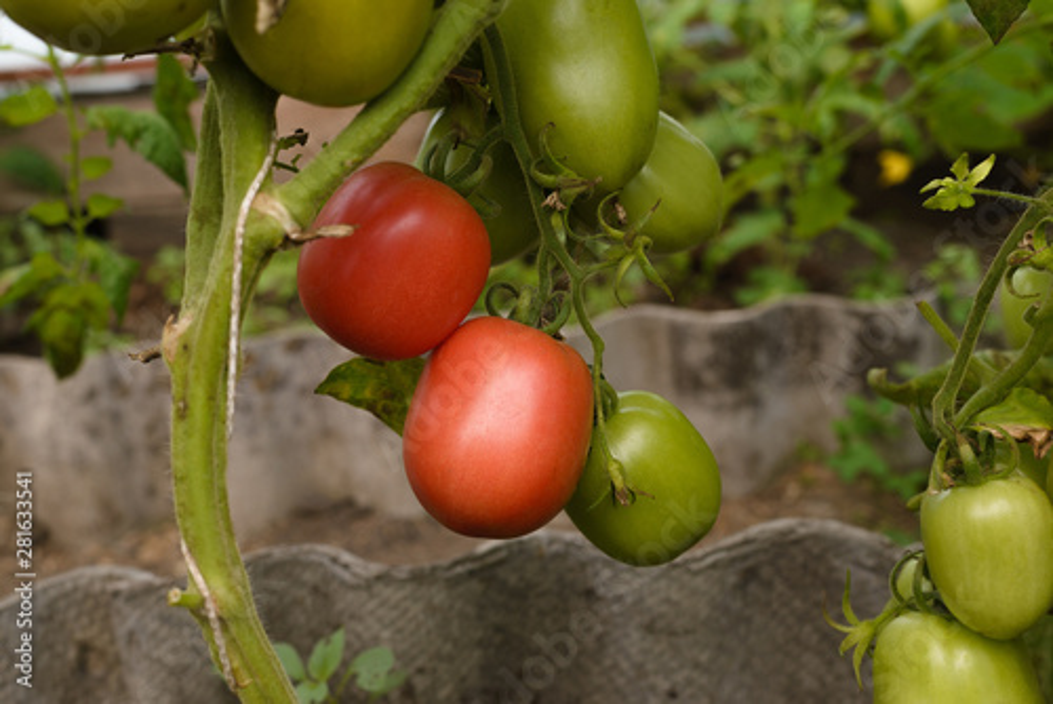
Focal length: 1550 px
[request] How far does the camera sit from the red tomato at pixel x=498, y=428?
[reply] 453 millimeters
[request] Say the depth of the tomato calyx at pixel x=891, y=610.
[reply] 525 millimeters
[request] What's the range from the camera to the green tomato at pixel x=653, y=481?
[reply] 497 millimeters
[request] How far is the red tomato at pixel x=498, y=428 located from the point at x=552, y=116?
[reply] 95 millimeters
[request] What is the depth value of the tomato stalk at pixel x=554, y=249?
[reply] 466 millimeters
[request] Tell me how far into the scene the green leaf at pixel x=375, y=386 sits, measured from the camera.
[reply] 518 millimeters
